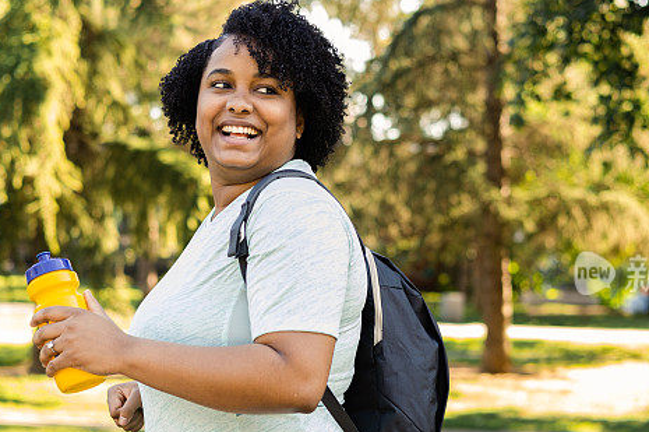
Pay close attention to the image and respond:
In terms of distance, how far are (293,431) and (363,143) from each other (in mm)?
15896

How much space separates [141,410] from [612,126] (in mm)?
7227

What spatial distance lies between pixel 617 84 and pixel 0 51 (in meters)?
8.83

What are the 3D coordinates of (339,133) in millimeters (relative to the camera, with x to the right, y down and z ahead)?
(34, -182, 2190)

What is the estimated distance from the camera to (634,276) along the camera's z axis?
16.1m

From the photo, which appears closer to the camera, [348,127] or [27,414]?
[27,414]

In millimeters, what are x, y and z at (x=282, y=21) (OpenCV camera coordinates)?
(-85, -393, 2014)

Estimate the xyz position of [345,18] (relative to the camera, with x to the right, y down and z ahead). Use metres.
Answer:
(0.39, -3.65, 18.42)

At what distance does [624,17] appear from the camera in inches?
326

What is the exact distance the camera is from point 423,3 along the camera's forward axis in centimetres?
1897

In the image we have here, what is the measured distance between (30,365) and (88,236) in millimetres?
3290

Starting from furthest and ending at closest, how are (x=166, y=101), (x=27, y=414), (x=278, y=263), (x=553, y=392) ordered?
(x=553, y=392) > (x=27, y=414) > (x=166, y=101) > (x=278, y=263)

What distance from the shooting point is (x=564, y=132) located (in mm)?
18936

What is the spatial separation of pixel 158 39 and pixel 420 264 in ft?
23.4

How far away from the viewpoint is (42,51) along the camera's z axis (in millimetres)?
13469

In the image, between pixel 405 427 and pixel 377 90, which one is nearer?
pixel 405 427

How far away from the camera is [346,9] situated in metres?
18.3

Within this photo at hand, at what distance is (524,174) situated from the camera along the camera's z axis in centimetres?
1977

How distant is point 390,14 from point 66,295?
1812 centimetres

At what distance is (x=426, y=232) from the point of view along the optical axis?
732 inches

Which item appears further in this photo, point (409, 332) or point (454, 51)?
point (454, 51)

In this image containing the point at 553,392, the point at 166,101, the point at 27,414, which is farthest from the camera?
the point at 553,392

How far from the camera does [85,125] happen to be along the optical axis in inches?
634
